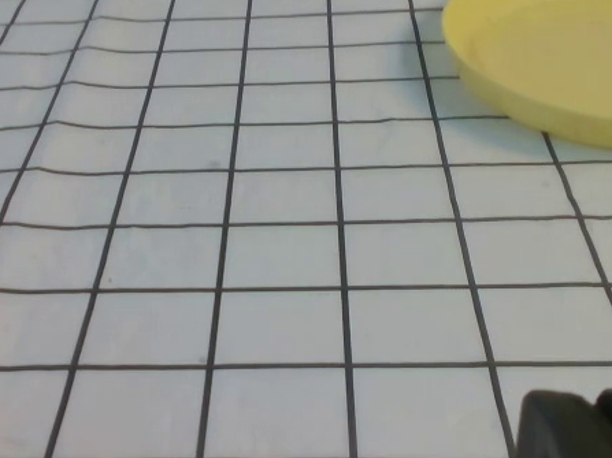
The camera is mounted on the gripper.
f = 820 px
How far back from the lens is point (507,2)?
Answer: 0.487 metres.
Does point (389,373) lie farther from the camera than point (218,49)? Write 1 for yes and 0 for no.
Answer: 0
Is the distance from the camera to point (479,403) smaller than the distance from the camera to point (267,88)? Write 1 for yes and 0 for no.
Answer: 1
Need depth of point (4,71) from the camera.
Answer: 0.464 metres.
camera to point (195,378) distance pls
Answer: 0.283 metres.
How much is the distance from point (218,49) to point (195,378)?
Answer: 0.244 metres.
